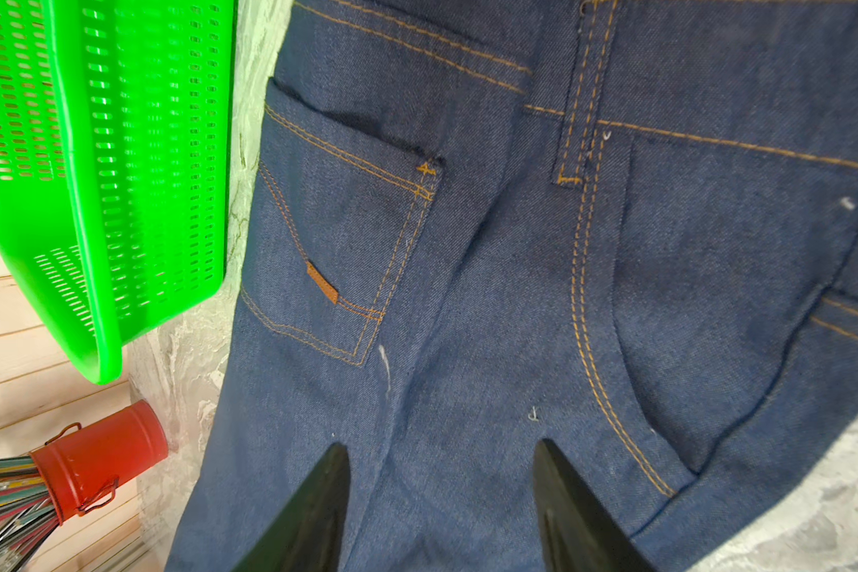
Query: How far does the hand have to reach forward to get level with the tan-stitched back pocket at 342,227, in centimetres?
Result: 11.1 centimetres
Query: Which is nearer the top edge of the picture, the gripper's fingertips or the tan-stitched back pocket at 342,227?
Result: The tan-stitched back pocket at 342,227
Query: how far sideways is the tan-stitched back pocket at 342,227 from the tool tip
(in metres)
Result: Left 0.049 metres
